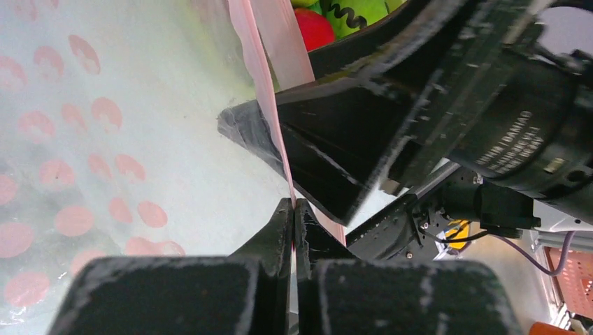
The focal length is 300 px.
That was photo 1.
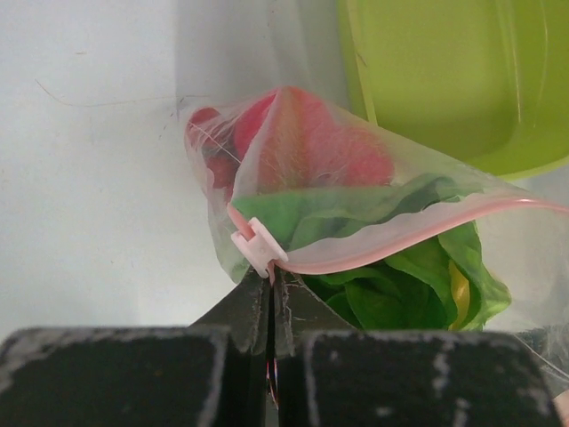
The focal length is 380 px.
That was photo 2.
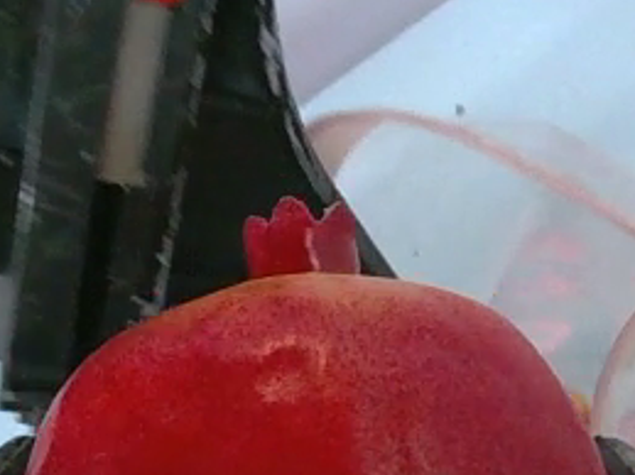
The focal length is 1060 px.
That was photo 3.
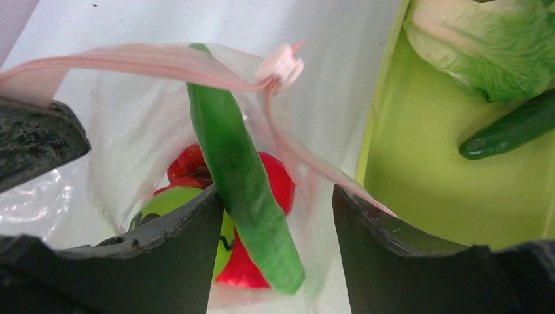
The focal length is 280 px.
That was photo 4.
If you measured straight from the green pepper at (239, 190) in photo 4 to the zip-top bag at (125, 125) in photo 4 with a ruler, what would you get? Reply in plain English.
A straight line from the green pepper at (239, 190) in photo 4 to the zip-top bag at (125, 125) in photo 4 would be 0.33 m long.

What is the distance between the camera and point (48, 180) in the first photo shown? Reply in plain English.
Point (48, 180) in the first photo shown is at a depth of 0.25 m.

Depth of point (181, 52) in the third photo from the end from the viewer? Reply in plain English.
The camera's distance to point (181, 52) in the third photo from the end comes out to 0.40 m.

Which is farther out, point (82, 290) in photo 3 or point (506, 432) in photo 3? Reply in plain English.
Comparing how far point (82, 290) in photo 3 and point (506, 432) in photo 3 are from the camera, the farther is point (82, 290) in photo 3.

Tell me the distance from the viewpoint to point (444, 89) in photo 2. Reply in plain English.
The camera's distance to point (444, 89) in photo 2 comes out to 0.47 m.

